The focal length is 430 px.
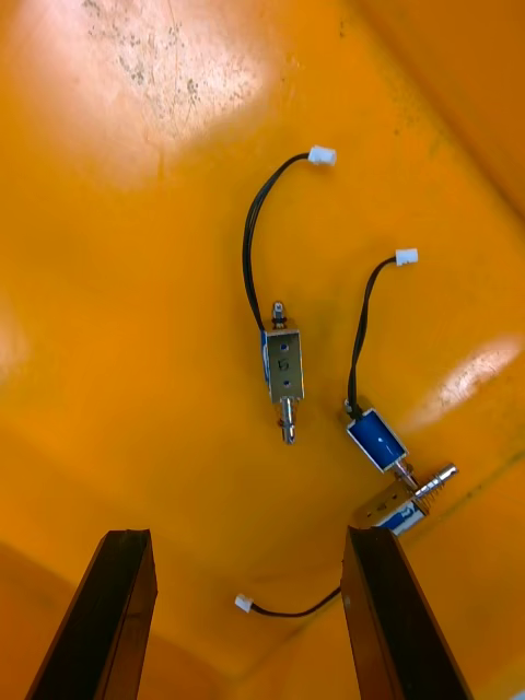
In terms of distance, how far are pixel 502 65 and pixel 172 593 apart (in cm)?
26.3

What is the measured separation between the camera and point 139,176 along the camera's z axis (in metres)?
0.158

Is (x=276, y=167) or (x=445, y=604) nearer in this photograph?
(x=276, y=167)

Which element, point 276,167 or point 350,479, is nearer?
point 276,167

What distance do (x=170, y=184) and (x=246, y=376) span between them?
83 millimetres

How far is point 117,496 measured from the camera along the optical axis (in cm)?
20.1

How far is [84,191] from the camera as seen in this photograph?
6.22 inches

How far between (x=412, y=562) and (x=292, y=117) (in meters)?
0.214

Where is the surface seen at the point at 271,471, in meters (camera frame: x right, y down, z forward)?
(0.009, 0.062, 0.202)

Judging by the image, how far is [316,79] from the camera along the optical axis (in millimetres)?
151

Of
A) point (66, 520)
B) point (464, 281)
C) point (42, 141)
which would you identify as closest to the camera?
point (42, 141)

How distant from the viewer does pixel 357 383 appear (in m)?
0.190

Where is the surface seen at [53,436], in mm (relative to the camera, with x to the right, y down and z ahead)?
(-88, 43, 189)

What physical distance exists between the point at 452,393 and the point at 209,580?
153 mm

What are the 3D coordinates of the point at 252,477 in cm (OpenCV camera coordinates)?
(0.0, 6.5, 20.3)

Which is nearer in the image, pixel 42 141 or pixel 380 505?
pixel 42 141

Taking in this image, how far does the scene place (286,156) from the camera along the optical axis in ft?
0.521

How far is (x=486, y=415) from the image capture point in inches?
7.90

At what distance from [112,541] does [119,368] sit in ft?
0.309

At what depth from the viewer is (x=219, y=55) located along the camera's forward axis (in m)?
0.147

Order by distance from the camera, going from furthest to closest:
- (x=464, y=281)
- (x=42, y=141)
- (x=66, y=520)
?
(x=66, y=520), (x=464, y=281), (x=42, y=141)

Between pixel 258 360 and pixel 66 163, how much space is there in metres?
0.105

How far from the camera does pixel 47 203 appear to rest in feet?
0.519
